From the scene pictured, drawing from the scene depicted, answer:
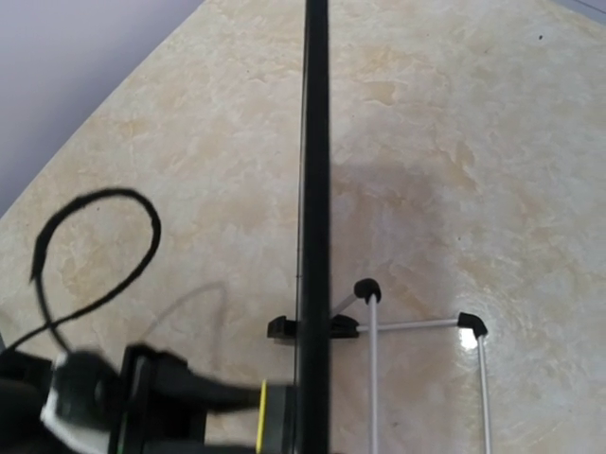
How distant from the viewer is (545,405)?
0.312 meters

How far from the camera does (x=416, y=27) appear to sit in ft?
1.587

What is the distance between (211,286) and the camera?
0.454m

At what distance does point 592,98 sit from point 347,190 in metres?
0.238

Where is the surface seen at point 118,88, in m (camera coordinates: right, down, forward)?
(-0.251, -0.193, 0.637)

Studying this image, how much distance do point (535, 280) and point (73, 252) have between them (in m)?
0.492

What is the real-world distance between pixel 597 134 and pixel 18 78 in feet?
2.220

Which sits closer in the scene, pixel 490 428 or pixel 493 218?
pixel 490 428

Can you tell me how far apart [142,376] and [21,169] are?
1.709ft

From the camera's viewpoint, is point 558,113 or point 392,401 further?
point 558,113

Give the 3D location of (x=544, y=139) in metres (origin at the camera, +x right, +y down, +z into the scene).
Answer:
(0.213, -0.075, 0.386)

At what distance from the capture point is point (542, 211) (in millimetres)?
365

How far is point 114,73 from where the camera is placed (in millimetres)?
670

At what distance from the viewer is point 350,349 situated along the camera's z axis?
1.254 feet

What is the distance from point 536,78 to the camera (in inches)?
16.15

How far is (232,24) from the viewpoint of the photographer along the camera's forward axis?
1.958ft

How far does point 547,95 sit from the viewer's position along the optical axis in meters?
0.400

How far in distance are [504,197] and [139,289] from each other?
0.362 m

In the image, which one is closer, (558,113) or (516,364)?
(516,364)

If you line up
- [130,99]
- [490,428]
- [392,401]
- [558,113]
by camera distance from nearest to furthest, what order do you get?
[490,428] < [392,401] < [558,113] < [130,99]

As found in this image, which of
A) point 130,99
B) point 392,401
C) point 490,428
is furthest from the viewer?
point 130,99

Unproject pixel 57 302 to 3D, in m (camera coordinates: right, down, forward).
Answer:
(-0.281, 0.088, 0.524)

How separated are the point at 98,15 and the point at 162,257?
36.4 cm
